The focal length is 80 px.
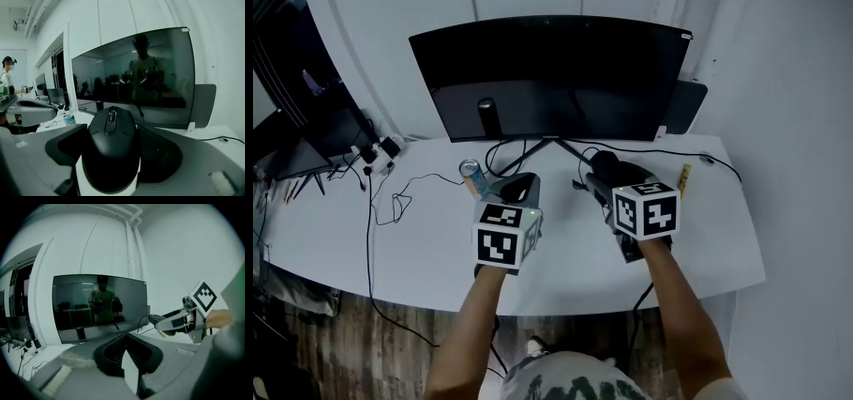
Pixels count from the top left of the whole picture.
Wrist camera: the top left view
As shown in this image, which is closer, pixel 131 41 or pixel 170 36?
pixel 170 36

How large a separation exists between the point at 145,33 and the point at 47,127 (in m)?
0.83

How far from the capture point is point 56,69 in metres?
1.12

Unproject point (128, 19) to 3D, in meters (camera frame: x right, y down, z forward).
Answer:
(0.065, -0.549, 0.374)

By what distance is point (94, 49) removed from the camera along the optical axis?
0.990 feet

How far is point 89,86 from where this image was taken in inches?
14.98

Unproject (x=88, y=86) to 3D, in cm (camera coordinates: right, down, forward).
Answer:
(-18.7, -5.8, 38.5)

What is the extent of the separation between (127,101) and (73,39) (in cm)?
89.5

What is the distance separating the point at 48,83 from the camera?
1359 millimetres

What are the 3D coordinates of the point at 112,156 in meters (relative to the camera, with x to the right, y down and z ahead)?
(-0.010, 0.067, 0.077)

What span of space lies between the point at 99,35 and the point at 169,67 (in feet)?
1.98

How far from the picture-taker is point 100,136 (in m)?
0.09

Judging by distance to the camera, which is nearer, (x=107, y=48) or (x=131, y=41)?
(x=131, y=41)

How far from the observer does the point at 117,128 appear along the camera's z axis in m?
0.10

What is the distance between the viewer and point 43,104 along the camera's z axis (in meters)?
0.12

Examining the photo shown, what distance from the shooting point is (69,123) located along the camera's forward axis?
12.30 inches

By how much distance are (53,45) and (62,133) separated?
162.1cm

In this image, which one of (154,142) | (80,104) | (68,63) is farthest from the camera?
(68,63)

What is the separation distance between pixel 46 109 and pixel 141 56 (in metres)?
0.31

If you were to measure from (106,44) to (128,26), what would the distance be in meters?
0.32

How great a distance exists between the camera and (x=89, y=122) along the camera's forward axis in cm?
53.6

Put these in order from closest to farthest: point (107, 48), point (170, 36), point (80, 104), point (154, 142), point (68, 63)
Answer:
point (154, 142) → point (170, 36) → point (107, 48) → point (80, 104) → point (68, 63)

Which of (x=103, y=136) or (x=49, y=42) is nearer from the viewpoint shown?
(x=103, y=136)
